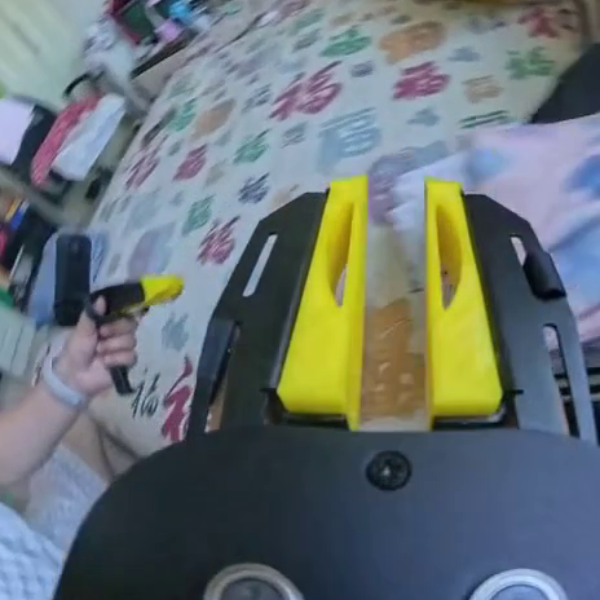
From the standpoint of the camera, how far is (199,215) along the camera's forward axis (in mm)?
836

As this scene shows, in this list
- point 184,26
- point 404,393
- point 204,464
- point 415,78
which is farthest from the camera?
point 184,26

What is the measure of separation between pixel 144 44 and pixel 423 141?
236.0 centimetres

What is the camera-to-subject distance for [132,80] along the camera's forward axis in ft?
6.595

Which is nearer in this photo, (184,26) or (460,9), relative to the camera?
(460,9)

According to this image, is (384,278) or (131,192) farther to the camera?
(131,192)

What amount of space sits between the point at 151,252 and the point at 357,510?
3.063 feet

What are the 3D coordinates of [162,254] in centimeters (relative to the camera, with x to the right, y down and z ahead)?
(-33.3, -9.5, 85.9)

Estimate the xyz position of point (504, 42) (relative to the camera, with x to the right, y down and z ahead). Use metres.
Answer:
(0.414, -0.520, 0.532)

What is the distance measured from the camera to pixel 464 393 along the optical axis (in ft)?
0.208

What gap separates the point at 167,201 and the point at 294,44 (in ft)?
2.150

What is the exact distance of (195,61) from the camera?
1.450 meters

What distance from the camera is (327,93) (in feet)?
2.531

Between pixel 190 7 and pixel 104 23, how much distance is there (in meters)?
0.749

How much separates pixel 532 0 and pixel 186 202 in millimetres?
982

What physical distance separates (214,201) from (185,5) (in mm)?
1691

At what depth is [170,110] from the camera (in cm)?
129.6

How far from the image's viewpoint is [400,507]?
49 millimetres

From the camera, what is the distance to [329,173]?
2.149 feet

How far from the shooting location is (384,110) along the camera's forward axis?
64.4cm

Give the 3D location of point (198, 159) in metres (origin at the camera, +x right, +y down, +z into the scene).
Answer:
(-0.298, -0.373, 0.962)

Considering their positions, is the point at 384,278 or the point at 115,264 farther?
the point at 115,264

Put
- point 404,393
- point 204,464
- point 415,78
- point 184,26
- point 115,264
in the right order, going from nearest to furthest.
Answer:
point 204,464 < point 404,393 < point 415,78 < point 115,264 < point 184,26
